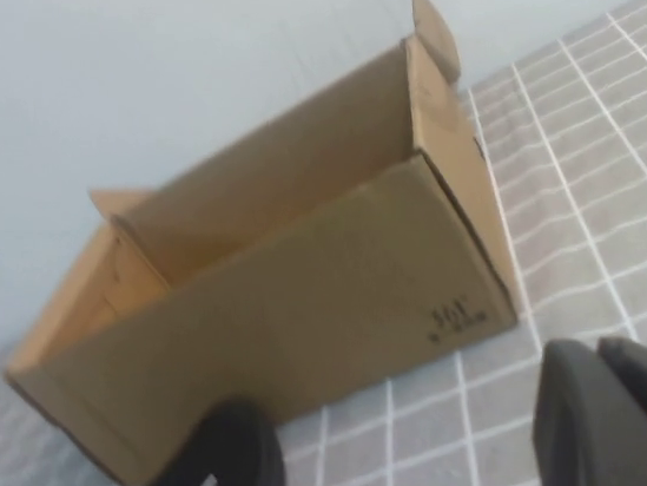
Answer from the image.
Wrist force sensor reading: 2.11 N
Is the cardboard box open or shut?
It's open.
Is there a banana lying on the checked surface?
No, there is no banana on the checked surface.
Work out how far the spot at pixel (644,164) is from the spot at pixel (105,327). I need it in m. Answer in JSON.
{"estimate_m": 0.368}
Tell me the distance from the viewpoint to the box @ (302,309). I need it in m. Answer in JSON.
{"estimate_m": 0.415}
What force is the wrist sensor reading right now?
The wrist force sensor reads 2.11 N.
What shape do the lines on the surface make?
The lines cross to form a grid of rectangles.
